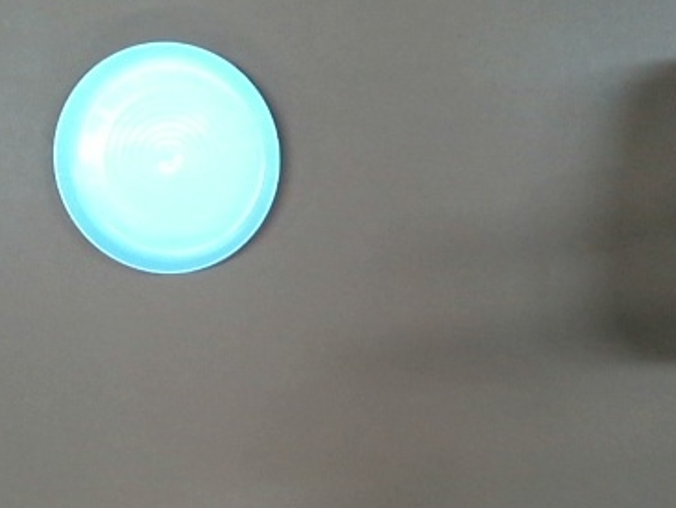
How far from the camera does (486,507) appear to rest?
0.651m

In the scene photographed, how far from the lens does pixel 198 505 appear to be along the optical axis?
63.3 centimetres

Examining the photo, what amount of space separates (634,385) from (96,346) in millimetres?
477

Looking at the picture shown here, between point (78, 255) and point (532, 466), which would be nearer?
point (78, 255)

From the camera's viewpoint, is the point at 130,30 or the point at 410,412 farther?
the point at 410,412

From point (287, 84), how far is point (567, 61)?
0.230m

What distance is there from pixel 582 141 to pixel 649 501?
1.092 feet

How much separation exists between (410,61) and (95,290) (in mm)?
328

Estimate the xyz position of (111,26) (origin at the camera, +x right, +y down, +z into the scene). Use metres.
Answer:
(-0.185, -0.185, 0.585)

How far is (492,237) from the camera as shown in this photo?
0.624 metres

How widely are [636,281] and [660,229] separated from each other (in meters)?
0.048

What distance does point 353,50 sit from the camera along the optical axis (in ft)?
1.967

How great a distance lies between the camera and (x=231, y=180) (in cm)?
59.8

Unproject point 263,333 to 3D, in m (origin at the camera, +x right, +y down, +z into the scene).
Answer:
(-0.066, 0.070, 0.620)

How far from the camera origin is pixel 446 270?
62.5cm

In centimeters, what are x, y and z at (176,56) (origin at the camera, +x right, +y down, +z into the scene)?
(-13.0, -15.8, 57.9)

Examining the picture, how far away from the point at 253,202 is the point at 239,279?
69 mm

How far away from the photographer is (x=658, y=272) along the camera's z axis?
0.637 m

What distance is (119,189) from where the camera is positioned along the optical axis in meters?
0.591

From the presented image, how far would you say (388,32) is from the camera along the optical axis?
1.968 feet
